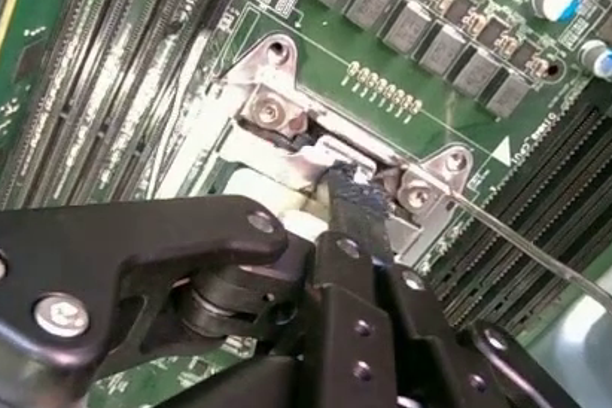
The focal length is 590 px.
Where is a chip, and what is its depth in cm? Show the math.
Pixel: (445, 45)
Opposite edges: (429, 71), (455, 32)
Span in the image = sqrt((455 - 429)^2 + (71 - 32)^2) = 47 px
Real span: about 1.0 cm
Depth = focal length * real span / span in the image = 590 * 1.0 / 47 = 12.6 cm
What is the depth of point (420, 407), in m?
0.094
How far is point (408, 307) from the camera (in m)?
0.111
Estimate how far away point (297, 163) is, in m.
0.154
